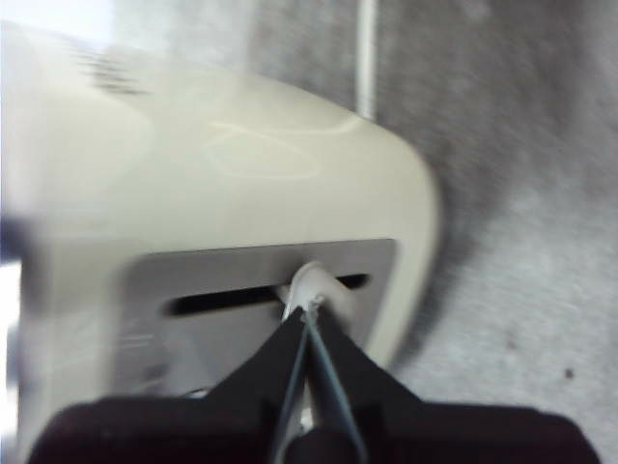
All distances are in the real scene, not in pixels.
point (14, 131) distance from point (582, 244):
18 centimeters
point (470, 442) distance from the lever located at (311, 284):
8 centimeters
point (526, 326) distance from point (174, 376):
14 centimeters
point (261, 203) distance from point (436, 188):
11 centimeters
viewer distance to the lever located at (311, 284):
14 centimeters
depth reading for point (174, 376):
14 centimeters
